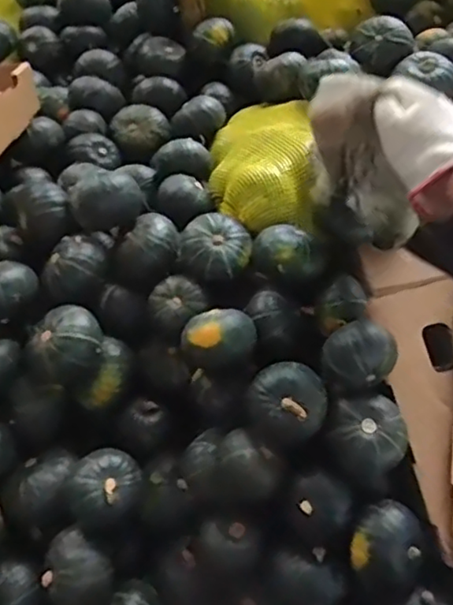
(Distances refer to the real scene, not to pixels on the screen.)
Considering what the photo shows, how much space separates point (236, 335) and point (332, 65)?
418 mm

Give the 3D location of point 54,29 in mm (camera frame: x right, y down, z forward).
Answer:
(-305, -484, 1100)

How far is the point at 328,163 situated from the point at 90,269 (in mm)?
294

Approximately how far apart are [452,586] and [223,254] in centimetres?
41.1

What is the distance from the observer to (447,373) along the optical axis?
0.699 metres

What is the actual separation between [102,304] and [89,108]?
0.363 meters

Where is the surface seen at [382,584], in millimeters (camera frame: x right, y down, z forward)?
(155, 277, 635)

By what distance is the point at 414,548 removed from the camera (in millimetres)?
621

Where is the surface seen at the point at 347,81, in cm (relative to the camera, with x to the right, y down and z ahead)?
(11.5, -20.9, 57.6)

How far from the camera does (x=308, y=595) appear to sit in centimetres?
65.0

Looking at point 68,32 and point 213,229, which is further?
point 68,32

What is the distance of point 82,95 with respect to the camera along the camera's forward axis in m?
0.952

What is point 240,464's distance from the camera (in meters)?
0.642

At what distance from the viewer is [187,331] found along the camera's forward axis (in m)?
0.674

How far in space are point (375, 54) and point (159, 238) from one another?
41.3 cm

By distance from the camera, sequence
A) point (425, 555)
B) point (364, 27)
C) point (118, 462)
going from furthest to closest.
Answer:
point (364, 27)
point (118, 462)
point (425, 555)

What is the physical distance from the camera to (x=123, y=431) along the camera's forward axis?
29.58 inches

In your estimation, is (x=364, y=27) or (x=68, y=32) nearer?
(x=364, y=27)

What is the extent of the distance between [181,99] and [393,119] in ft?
1.754

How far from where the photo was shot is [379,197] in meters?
0.582

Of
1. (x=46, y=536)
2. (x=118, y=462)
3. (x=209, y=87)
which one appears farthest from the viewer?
(x=209, y=87)

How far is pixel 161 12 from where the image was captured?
102.7cm

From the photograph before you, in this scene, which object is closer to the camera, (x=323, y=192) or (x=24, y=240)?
(x=323, y=192)
